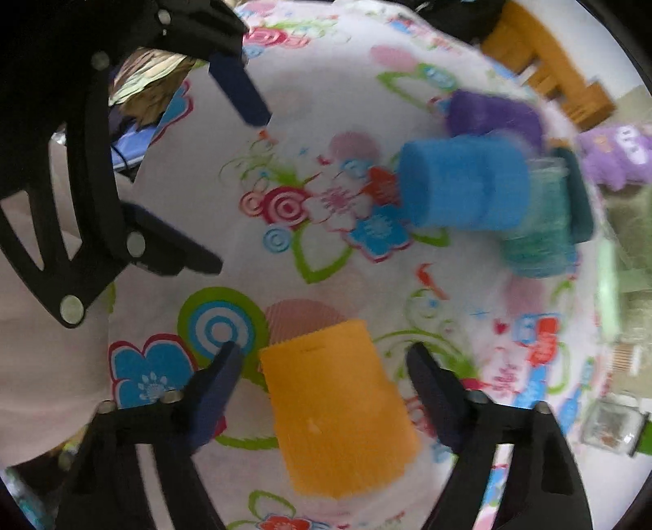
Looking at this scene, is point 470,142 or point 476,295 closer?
point 470,142

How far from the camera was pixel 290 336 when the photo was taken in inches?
5.53

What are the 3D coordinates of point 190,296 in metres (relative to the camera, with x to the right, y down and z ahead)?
(-0.080, 0.011, 0.135)

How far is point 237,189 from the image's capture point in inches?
5.73

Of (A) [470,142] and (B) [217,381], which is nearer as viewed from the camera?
(B) [217,381]

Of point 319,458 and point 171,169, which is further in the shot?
point 171,169

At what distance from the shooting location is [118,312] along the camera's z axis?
0.13 m

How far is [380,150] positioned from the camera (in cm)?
16.1

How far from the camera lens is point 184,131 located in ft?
0.48

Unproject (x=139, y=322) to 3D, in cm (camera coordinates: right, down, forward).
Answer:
(-11.9, 2.8, 12.8)

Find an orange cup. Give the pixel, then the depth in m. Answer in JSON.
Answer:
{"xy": [338, 412], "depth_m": 0.094}

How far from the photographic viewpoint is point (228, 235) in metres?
0.14

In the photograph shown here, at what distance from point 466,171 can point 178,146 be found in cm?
19.0

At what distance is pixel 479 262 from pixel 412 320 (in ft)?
0.24

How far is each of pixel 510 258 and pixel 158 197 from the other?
10.23 inches

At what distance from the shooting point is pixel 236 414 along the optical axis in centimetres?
13.1

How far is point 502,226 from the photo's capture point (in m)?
0.12

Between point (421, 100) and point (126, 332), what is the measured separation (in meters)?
0.30
